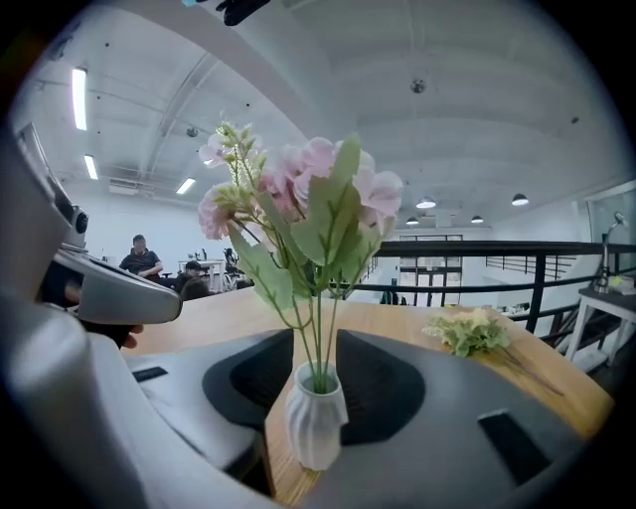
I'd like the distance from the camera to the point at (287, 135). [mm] ~2854 mm
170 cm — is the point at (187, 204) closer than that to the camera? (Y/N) N
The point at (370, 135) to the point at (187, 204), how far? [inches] ~240.4 in
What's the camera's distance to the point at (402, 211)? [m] ~5.101 m
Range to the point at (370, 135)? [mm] ~2720 mm
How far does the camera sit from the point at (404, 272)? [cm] ~554.8 cm
